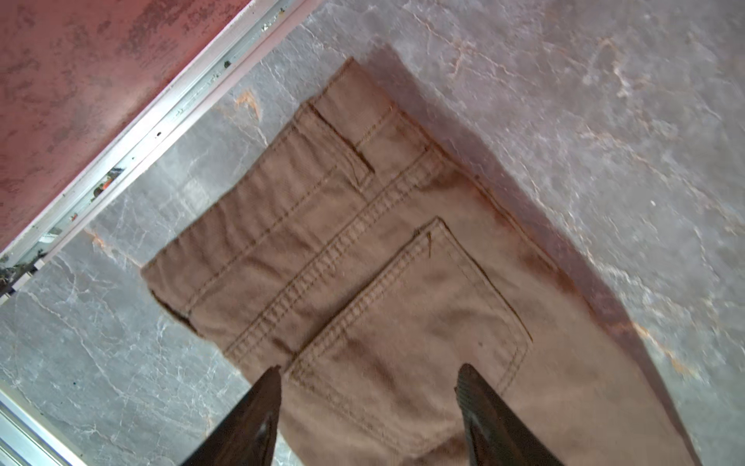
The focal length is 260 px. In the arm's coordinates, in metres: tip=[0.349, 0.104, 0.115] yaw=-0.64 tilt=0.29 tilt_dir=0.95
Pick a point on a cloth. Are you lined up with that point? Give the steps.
Cloth: pixel (358, 270)
Where the gripper would land: (368, 289)
Offset right in the image ≈ -0.006 m
Offset up in the image ≈ 0.012 m
Image right, in the arm's axes = (cos(yaw), sin(yaw)) = (cos(-0.64), sin(-0.64)) = (0.802, -0.597)
Image up, in the arm's axes = (-sin(yaw), cos(yaw)) = (0.597, 0.802)
Move = offset right × image right + offset up × image up = -0.006 × (0.802, -0.597) + 0.012 × (0.597, 0.802) = (0.002, 0.013) m
Target = tip + move = (0.349, 0.104) + (0.002, 0.013) = (0.351, 0.117) m
Length of the move = √(0.002² + 0.013²) = 0.013 m
Lined up (within 0.02 m)? 0.013 < 0.02, so yes
